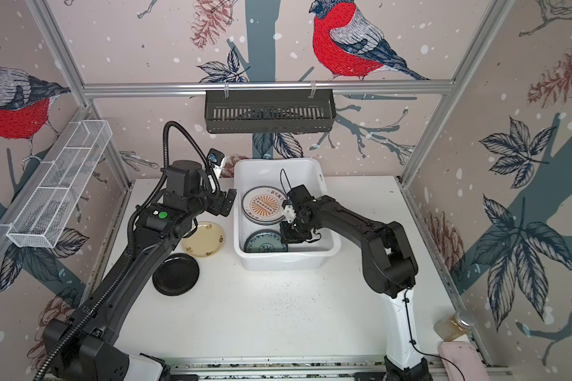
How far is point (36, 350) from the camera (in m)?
0.77
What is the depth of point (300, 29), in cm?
85.1
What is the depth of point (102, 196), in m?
1.12
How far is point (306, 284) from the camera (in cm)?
94.3
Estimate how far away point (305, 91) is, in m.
0.95
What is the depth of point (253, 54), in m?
0.90
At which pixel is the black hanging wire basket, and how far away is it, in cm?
(242, 111), 108.1 cm
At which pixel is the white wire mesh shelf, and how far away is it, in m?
(36, 225), 0.706 m
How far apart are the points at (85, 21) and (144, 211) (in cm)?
64.3
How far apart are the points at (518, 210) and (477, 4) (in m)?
0.56
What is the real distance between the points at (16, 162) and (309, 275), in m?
0.87
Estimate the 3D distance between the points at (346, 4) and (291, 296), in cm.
85.4
